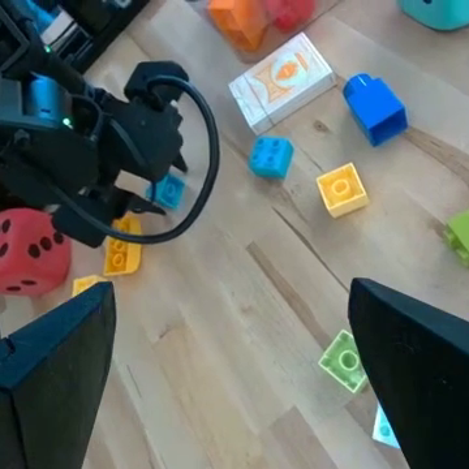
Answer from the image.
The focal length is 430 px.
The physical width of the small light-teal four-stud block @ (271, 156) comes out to 0.036 m.
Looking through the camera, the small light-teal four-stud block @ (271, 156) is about 0.389 m away.
